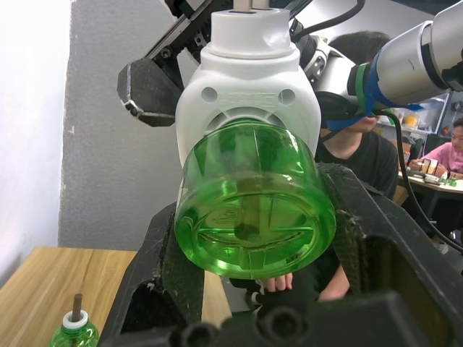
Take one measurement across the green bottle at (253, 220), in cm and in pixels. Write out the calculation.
True size ≈ 4.6 cm
Edge pixels: (216, 130), (276, 275)
Apparent size = √((276 - 216)² + (275 - 130)²) = 157 px
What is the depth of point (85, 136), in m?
0.574
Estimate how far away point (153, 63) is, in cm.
13.9
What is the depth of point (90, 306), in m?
0.342
